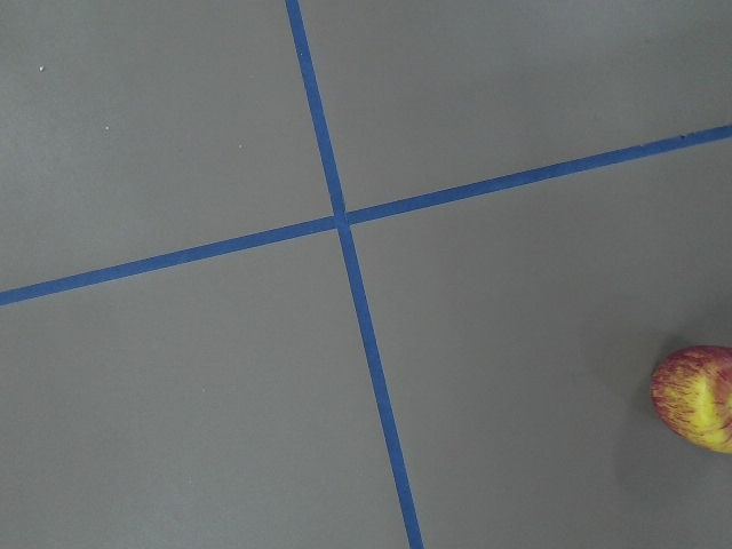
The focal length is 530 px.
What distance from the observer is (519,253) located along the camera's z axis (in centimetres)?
40.1

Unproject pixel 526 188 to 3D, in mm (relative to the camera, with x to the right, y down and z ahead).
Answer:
(122, -67, 402)

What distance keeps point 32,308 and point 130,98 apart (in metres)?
0.178

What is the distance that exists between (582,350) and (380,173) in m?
0.203

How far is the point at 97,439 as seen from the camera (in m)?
0.403

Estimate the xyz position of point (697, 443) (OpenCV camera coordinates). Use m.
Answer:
(0.225, 0.113, 0.359)

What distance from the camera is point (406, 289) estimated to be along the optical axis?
402mm

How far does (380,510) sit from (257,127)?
0.305 m

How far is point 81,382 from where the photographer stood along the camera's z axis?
1.327ft

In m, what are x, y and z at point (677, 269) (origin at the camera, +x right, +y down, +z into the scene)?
(0.234, -0.006, 0.398)

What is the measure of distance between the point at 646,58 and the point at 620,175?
3.61 inches

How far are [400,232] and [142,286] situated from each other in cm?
20.1

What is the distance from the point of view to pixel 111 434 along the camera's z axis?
403 millimetres

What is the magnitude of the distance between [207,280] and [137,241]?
0.062 meters

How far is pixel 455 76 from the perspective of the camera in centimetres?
40.5

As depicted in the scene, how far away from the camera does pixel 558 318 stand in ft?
1.310

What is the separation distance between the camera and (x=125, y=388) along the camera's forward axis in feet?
1.324

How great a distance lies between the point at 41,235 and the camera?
1.336 ft
